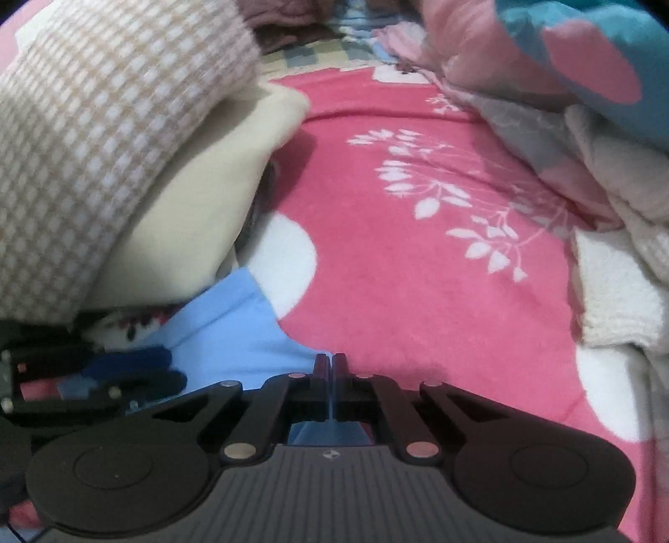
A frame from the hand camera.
Let me know whether the surface at (204, 354) is farther from the camera than 11 in.
A: No B: Yes
Answer: A
What's the additional depth of the surface at (588, 189) compared with the surface at (200, 487)?
A: 15.6 in B: 7.1 in C: 4.8 in D: 10.5 in
Answer: C
Can you tell how far the surface at (437, 138) is from the camera?
A: 9.7 in B: 16.3 in
Answer: A
